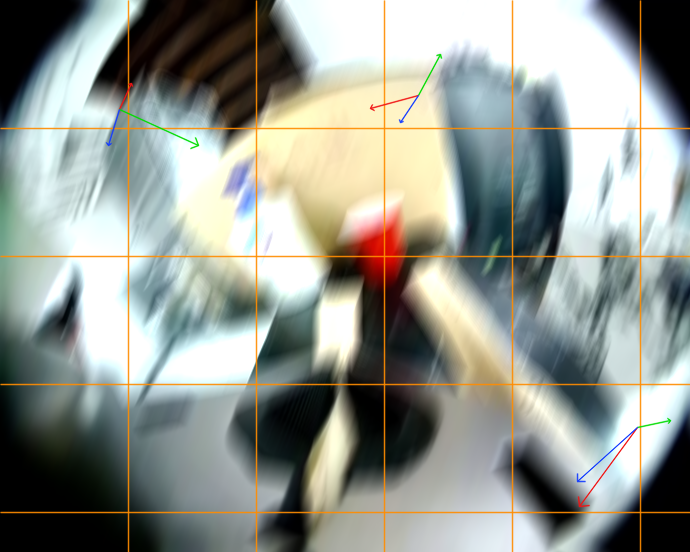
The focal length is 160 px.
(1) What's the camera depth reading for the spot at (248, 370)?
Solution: ~170 mm
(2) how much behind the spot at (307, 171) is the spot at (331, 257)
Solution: ~98 mm
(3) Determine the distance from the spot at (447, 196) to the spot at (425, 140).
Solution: ~103 mm
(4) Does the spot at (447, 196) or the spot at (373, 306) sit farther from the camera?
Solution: the spot at (447, 196)
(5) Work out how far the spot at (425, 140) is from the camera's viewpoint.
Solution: ~184 mm
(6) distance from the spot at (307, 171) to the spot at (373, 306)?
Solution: ~205 mm
